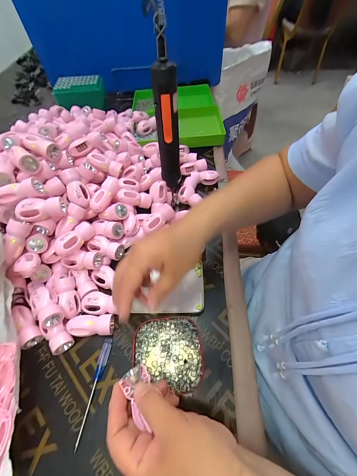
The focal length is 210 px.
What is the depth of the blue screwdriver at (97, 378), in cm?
29.0
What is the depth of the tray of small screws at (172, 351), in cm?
31.2
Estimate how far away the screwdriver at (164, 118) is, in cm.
33.5
